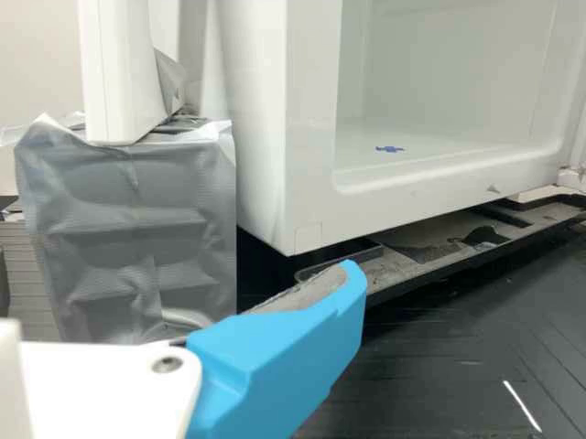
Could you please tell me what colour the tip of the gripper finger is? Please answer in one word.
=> Blue
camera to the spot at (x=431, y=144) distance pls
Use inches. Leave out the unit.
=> 15
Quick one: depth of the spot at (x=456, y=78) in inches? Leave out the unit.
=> 17
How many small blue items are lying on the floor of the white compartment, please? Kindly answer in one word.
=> One
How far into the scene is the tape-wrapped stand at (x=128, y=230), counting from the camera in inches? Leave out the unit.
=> 8
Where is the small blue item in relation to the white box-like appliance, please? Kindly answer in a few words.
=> Inside the white appliance
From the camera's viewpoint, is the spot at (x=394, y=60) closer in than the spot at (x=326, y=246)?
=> no
